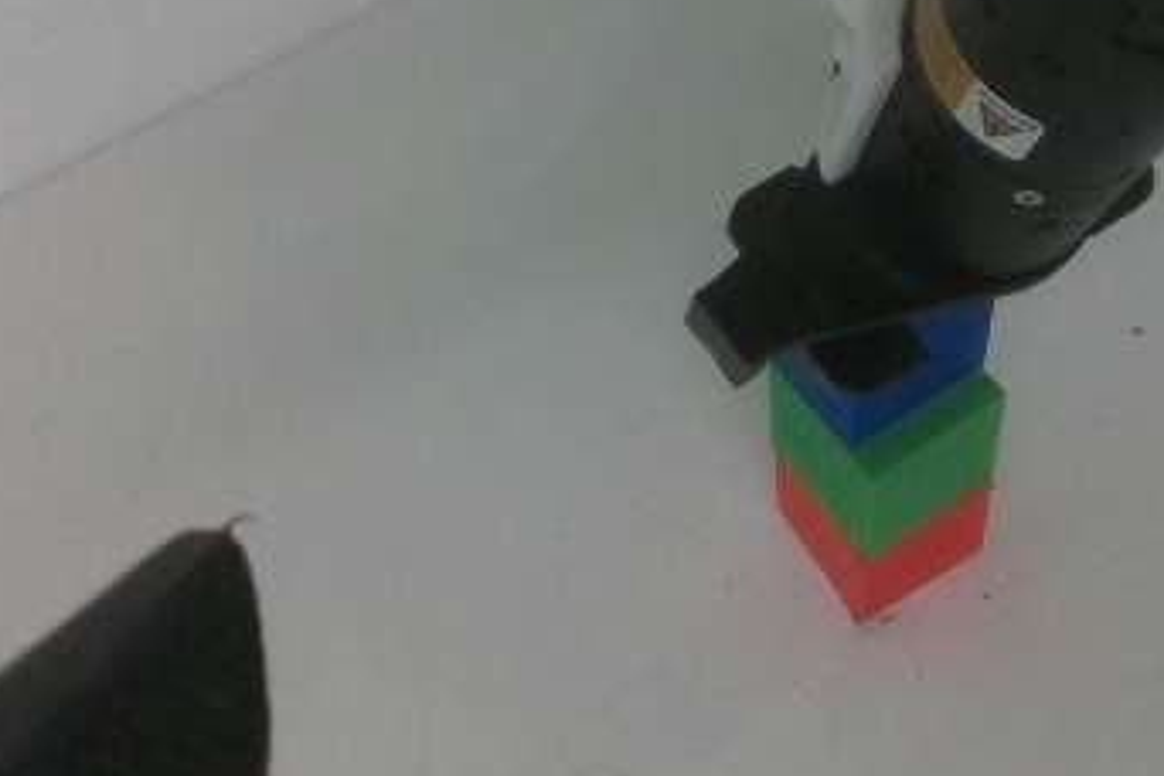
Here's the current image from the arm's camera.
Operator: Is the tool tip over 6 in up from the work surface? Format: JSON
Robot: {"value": true}
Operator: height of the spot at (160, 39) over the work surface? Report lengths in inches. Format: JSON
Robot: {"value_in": 1.4}
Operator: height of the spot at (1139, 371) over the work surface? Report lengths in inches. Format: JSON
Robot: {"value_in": 0.0}
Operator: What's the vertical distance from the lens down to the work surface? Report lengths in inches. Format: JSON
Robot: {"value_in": 19.0}
